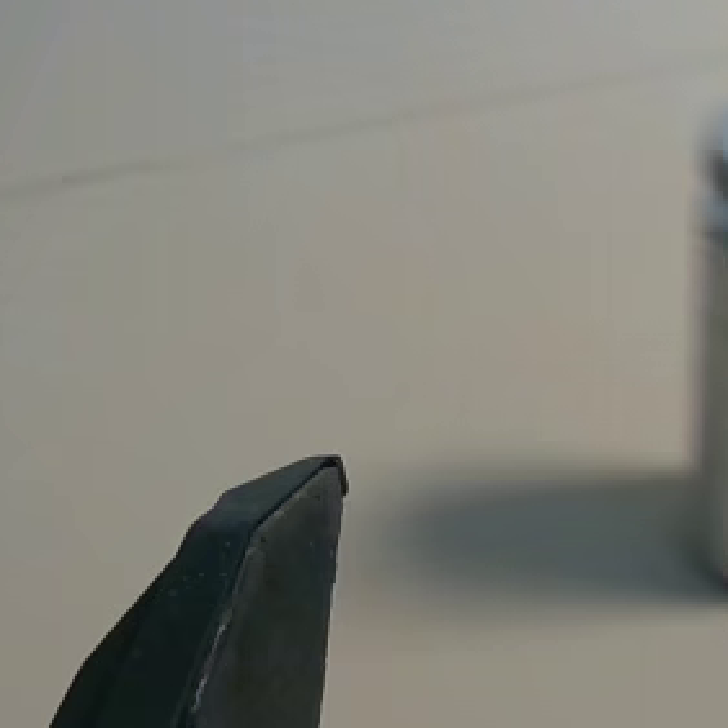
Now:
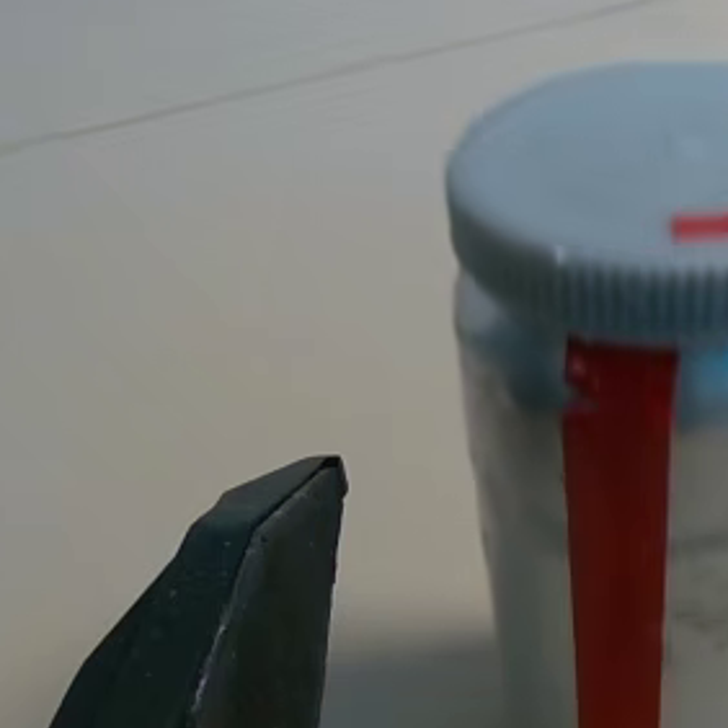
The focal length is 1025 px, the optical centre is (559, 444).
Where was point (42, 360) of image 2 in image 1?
[339, 296]
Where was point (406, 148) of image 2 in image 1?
[591, 158]
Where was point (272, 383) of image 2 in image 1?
[506, 319]
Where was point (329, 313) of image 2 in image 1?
[543, 275]
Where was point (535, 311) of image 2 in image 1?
out of view
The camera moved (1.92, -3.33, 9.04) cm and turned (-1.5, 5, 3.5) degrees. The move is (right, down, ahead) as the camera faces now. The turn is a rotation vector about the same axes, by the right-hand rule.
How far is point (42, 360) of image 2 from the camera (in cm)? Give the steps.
Match in image 1: (339, 296)
Lens distortion: small
Without the rotation = (339, 296) rotated by (1.5, -5, -3.5) degrees = (233, 282)
Disparity in x = 233 - 42 = 191 px
Pixels from centre = 233 - 559 = -326 px
Depth = (focal length · move right - pixels from centre · move ahead) / disparity = (1025 · 1.92 - (-326) · 9.04) / 191 = (1968 - (-2947.04)) / 191 = 4915.04 / 191 = 25.7 cm
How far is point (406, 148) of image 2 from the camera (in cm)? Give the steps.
Match in image 1: (591, 158)
Lens distortion: small
Without the rotation = (591, 158) rotated by (1.5, -5, -3.5) degrees = (483, 130)
Disparity in x = 483 - 406 = 77 px
Pixels from centre = 483 - 559 = -76 px
Depth = (focal length · move right - pixels from centre · move ahead) / disparity = (1025 · 1.92 - (-76) · 9.04) / 77 = (1968 - (-687.04)) / 77 = 2655.04 / 77 = 34.5 cm
